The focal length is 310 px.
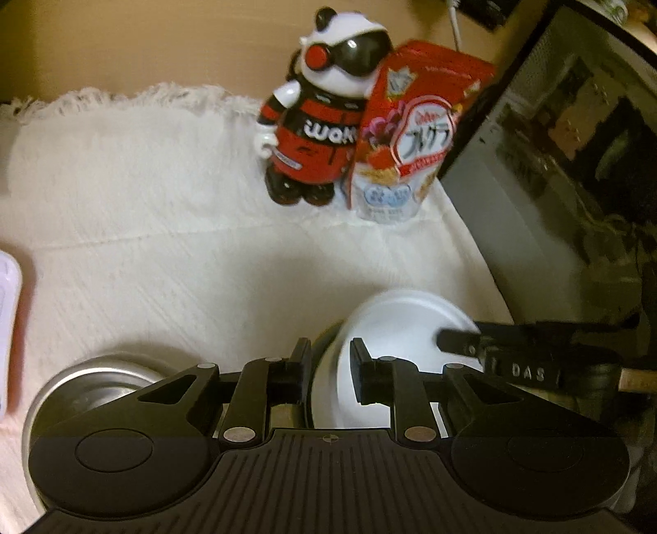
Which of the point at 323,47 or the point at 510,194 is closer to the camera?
the point at 323,47

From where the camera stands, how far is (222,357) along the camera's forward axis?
0.26 meters

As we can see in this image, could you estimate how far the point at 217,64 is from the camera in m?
0.29

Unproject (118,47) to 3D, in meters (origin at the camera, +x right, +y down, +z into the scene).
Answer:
(-0.241, -0.255, 0.215)

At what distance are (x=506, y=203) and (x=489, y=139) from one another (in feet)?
0.38

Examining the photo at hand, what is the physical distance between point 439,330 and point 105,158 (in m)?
0.38

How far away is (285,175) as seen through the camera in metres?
0.37

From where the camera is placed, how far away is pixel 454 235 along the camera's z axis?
1.415ft

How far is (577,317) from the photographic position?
0.27 meters

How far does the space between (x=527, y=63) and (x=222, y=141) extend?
0.42 metres

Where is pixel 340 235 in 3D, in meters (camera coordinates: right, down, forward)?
(0.014, -0.043, 0.380)

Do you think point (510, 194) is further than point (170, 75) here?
Yes

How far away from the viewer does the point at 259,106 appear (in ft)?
1.15

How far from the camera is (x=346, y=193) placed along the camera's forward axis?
0.39 meters

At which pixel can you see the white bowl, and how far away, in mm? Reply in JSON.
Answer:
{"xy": [393, 328], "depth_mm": 205}

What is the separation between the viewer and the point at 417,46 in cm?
21.1

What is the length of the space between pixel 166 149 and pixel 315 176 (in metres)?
0.18

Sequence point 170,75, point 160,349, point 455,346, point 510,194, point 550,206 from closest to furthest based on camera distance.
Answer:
point 455,346
point 160,349
point 170,75
point 550,206
point 510,194
